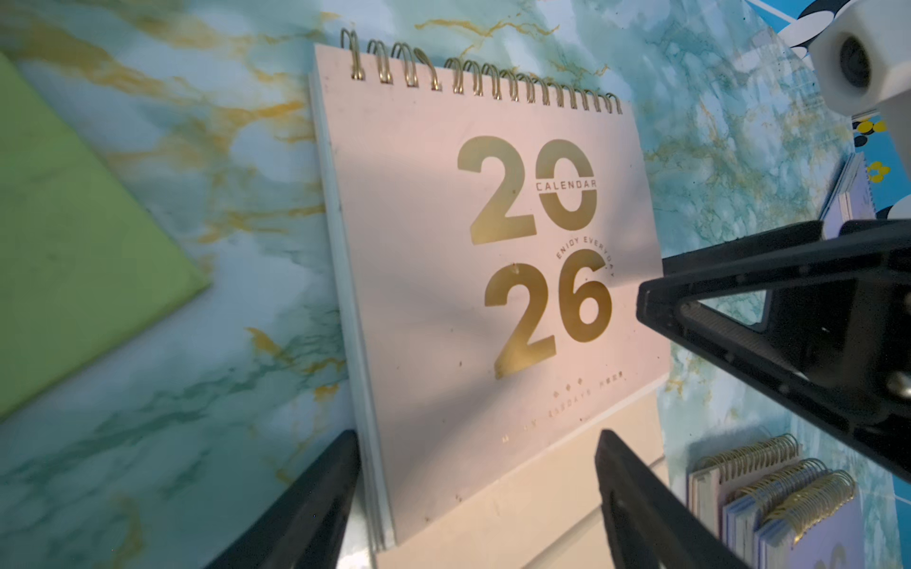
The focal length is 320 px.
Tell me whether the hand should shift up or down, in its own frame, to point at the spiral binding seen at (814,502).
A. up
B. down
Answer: B
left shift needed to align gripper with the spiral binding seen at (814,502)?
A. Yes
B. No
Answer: B
